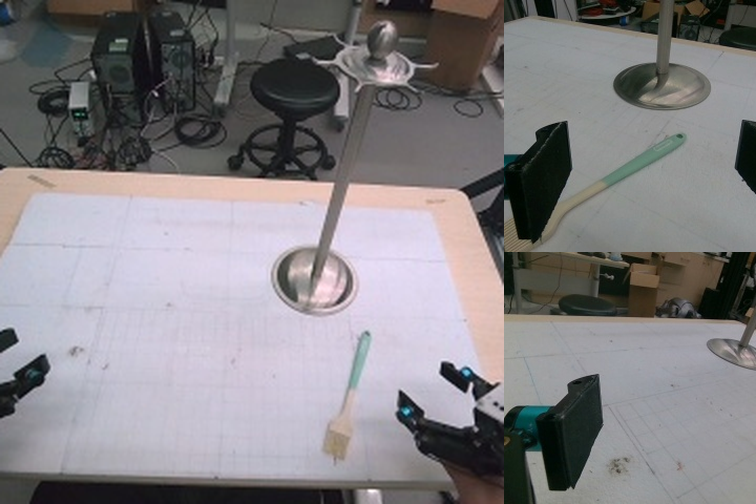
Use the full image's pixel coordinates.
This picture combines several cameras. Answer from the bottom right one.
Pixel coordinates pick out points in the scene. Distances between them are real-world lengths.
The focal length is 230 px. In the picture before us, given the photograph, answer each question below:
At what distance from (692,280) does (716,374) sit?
2982 mm

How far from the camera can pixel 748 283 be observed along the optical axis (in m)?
3.32

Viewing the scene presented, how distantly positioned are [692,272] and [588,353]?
3.01 metres

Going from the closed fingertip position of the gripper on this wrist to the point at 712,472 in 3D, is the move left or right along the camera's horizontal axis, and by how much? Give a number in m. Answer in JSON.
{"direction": "right", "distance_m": 0.052}

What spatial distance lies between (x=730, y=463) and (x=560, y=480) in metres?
0.19

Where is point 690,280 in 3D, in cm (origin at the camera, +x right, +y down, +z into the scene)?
(80.6, -129.6, 295.2)

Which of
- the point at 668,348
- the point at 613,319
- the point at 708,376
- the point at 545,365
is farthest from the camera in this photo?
the point at 613,319

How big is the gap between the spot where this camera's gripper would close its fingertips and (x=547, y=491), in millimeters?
127

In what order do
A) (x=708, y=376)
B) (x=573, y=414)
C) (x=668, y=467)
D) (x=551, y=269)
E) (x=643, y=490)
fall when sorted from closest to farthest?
1. (x=573, y=414)
2. (x=643, y=490)
3. (x=668, y=467)
4. (x=708, y=376)
5. (x=551, y=269)

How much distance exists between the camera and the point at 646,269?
8.016 feet

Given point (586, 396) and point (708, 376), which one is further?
point (708, 376)

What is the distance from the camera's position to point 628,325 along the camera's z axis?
505mm

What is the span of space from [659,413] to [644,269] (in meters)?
2.48

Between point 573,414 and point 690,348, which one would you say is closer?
point 573,414

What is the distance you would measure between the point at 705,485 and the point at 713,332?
476mm

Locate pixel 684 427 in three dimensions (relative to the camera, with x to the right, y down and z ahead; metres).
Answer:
(0.061, 0.056, 0.249)

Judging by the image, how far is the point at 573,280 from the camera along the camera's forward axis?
197.5 centimetres

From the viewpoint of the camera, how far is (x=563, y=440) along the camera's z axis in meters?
0.07

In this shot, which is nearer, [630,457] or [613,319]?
[630,457]

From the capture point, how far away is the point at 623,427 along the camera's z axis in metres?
0.24

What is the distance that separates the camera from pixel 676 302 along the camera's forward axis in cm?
258.6

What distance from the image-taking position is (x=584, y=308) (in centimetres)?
119.4

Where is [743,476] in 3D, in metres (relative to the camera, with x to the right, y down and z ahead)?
(0.108, 0.093, 0.203)

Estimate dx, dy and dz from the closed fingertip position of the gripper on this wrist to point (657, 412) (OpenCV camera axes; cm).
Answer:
(0.9, 3.3, 15.5)

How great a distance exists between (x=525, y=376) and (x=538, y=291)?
6.319ft

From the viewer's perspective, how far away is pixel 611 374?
32.2 centimetres

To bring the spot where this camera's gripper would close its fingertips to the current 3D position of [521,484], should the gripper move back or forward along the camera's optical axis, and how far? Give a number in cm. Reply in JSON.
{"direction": "back", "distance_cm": 6.1}
